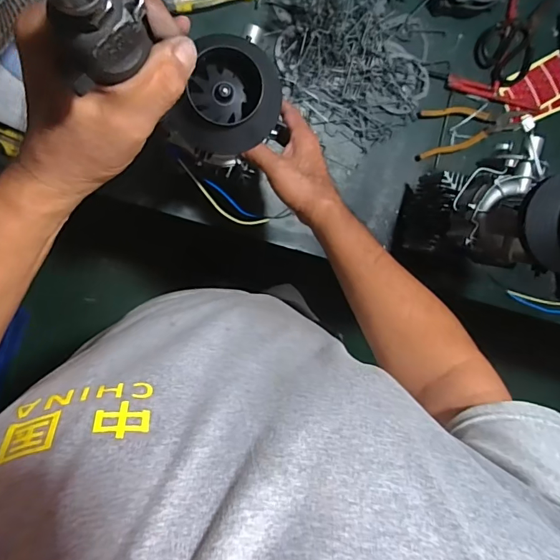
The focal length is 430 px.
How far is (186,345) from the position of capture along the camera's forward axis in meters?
0.294

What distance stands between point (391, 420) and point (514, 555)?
7.2cm

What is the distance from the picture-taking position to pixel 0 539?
6.51 inches

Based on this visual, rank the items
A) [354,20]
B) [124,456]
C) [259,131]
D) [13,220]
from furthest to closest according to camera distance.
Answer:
[354,20], [259,131], [13,220], [124,456]

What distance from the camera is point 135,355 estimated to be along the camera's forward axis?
27.3cm

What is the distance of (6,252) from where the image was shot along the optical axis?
25.9 cm

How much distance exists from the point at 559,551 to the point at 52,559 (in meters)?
0.205

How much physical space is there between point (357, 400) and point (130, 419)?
0.119 metres

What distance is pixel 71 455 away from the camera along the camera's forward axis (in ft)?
0.635

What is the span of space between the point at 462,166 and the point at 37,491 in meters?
0.784

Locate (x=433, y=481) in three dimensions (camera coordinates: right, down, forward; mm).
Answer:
(69, 90, 207)

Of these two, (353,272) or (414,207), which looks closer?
(353,272)

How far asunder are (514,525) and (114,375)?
0.692ft

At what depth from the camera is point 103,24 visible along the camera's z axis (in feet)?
0.565

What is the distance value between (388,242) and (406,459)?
58.2 centimetres

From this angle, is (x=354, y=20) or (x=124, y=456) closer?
(x=124, y=456)

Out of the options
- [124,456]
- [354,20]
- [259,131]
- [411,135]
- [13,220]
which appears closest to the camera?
[124,456]

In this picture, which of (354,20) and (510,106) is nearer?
(354,20)

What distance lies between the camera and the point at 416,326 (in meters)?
0.404

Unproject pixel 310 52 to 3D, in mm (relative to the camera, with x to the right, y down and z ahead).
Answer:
(48, -362, 668)

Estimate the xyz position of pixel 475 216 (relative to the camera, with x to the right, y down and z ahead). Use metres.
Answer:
(0.244, -0.082, 0.550)

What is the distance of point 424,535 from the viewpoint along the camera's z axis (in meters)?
0.186

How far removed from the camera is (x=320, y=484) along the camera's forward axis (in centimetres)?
19.3
